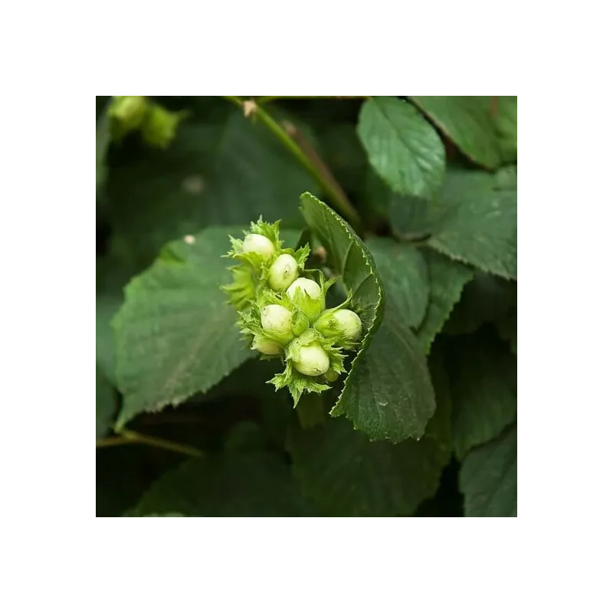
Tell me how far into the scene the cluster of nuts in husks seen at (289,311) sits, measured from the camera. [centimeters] Around 39.5 centimeters.
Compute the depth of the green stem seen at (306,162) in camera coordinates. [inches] Around 21.1 inches.
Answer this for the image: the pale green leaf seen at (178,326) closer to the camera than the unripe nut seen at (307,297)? Nope.
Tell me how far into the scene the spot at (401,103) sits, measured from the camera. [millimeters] Around 516 millimeters.
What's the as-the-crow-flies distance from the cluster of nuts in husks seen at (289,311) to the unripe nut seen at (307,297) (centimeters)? Around 0.9 centimeters.
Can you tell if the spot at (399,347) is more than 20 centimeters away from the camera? Yep.
